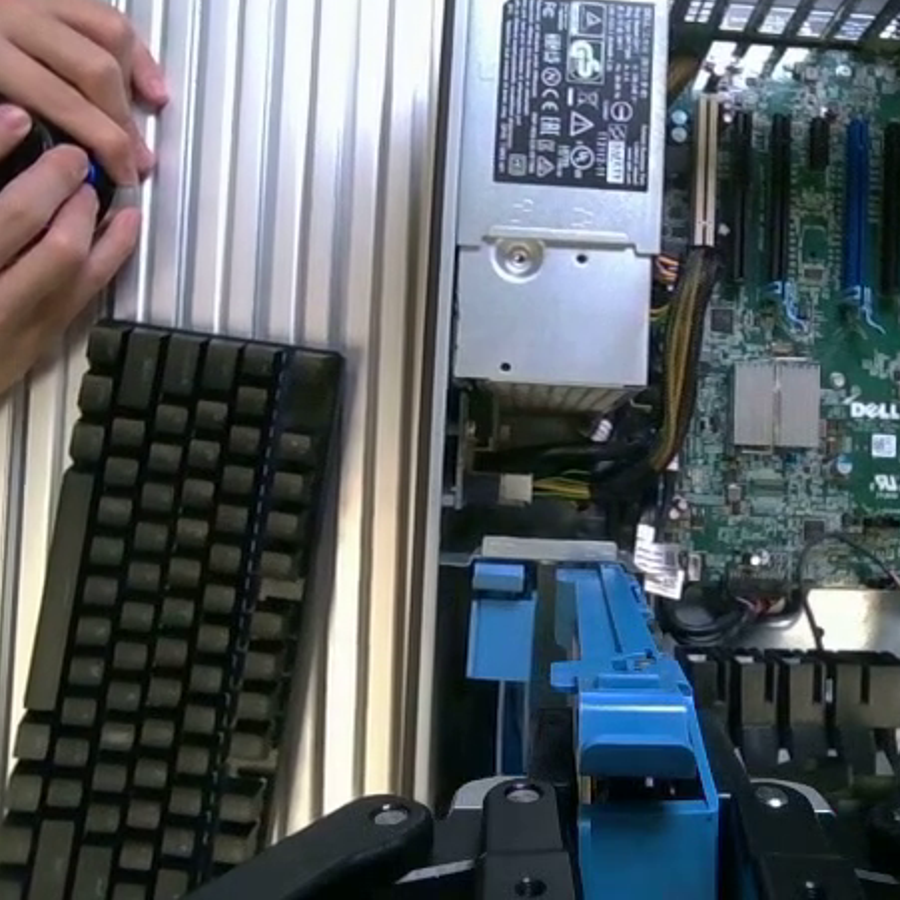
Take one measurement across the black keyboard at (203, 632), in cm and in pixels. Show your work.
True size ≈ 12.3 cm
Edges: (42, 606), (297, 648)
Size in pixels = √((297 - 42)² + (648 - 606)²) = 258 px
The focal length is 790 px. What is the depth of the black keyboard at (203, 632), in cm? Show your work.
Depth = focal length × true size / size in pixels = 790 × 12.3 / 258 = 37.7 cm
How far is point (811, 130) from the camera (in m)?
0.415
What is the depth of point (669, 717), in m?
0.109
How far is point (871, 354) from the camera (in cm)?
41.3
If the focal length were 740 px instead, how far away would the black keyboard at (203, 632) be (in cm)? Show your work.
Depth = focal length × true size / size in pixels = 740 × 12.3 / 258 = 35.3 cm
